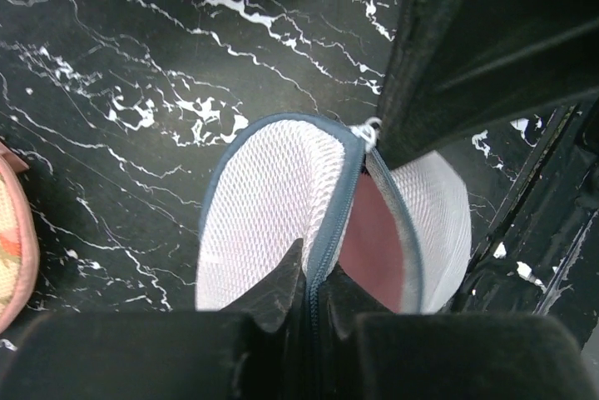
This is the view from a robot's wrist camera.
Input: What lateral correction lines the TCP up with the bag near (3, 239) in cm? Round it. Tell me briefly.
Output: That's 22 centimeters to the left.
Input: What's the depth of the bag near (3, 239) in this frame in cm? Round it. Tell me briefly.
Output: 26 centimeters.
